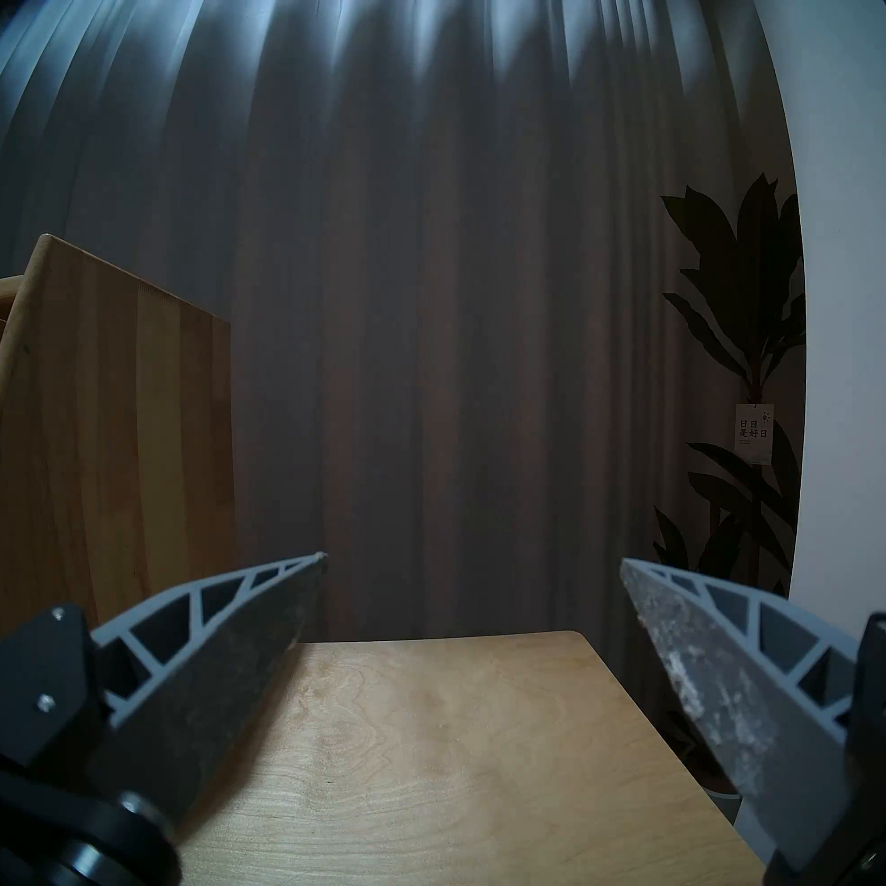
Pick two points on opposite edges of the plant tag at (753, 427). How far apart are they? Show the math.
True size ≈ 12.5 cm
Opposite edges: (753, 464), (754, 403)
Size in the image = √((754 - 753)² + (464 - 403)²) = 61 px
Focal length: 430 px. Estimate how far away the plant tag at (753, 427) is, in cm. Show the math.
Distance = focal length · true size / size in the image = 430 · 12.5 / 61 = 88.1 cm
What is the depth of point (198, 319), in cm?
41.1
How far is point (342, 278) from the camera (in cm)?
100.5
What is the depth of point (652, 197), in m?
1.096
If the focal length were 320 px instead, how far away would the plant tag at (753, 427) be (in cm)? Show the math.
Distance = focal length · true size / size in the image = 320 · 12.5 / 61 = 65.6 cm
